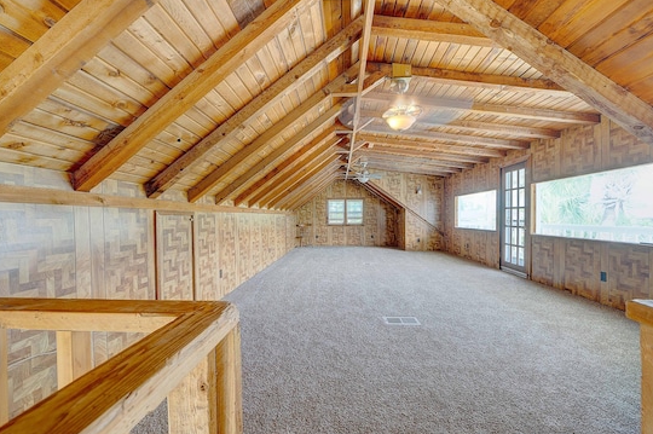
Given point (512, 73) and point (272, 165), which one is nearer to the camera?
point (512, 73)

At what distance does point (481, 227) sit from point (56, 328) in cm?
784

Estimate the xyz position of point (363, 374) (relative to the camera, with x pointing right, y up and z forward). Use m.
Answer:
(0.27, -1.17, 2.16)

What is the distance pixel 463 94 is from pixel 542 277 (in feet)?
11.1

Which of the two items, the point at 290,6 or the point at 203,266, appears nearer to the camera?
the point at 290,6

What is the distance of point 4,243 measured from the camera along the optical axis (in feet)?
5.01

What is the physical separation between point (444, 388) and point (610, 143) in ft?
12.5

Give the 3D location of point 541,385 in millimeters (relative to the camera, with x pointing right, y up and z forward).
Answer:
(1486, -1167, 2031)

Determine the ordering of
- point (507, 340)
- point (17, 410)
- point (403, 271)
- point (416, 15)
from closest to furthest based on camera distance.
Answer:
point (17, 410)
point (416, 15)
point (507, 340)
point (403, 271)

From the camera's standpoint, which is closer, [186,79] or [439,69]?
[186,79]

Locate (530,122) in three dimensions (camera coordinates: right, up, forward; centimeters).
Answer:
(302, 140, 438)

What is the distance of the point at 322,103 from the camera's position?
3.54m

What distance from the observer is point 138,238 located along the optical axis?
2.54m

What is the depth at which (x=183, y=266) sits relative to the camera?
3.25 meters

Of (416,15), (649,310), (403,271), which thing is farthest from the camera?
(403,271)

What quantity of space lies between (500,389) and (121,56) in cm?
300

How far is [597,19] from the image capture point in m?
1.56

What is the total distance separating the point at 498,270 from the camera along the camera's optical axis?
243 inches

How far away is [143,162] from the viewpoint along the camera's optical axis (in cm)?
233

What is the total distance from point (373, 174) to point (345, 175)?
121 cm

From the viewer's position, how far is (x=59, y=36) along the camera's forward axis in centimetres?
110

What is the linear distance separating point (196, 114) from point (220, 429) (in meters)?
2.15

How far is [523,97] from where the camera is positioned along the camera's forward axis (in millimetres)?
3573
